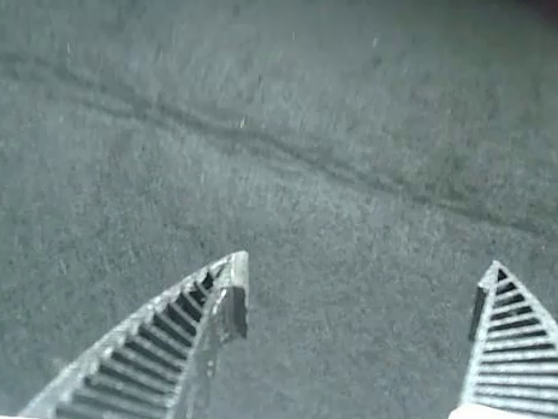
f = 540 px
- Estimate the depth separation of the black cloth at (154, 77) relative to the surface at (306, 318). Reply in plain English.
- 56 mm, approximately.
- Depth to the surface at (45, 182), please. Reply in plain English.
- Depth: 213 mm.
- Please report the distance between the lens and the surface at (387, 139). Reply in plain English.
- The camera is 236 mm from the surface at (387, 139).
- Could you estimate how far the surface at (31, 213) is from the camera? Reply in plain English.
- Close to 206 mm.
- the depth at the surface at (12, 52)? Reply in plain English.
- Somewhere near 250 mm.
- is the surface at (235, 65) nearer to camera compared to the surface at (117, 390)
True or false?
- False
